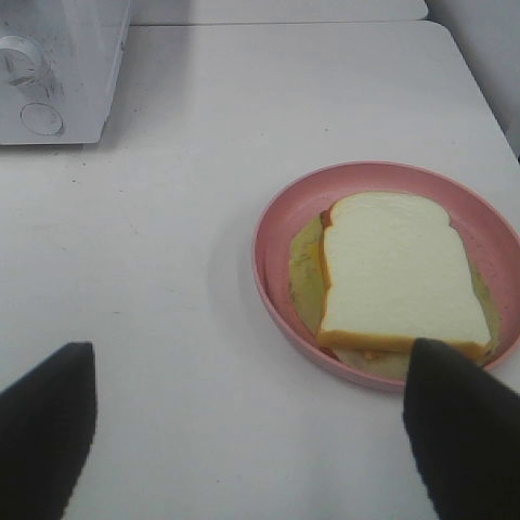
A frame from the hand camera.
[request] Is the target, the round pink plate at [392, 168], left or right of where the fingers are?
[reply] Looks like right.
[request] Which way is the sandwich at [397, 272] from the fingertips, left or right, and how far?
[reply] That's 4.1 inches right.
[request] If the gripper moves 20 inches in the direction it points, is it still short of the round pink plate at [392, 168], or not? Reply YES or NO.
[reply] NO
